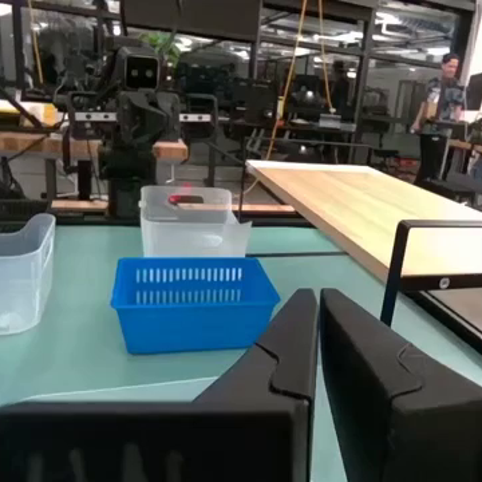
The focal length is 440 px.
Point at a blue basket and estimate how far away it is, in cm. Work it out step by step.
Location: (200, 316)
Edges: (113, 306), (275, 304)
Size in pixels = √((275 − 113)² + (306 − 304)²) = 162 px
Real size ≈ 14.5 cm
Depth = focal length × real size ÷ size in pixels = 440 × 14.5 ÷ 162 = 39.4 cm
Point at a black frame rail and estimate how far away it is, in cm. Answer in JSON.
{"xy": [477, 336], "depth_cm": 47.8}
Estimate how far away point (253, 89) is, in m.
4.271
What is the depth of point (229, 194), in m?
0.742
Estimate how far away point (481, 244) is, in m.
0.310
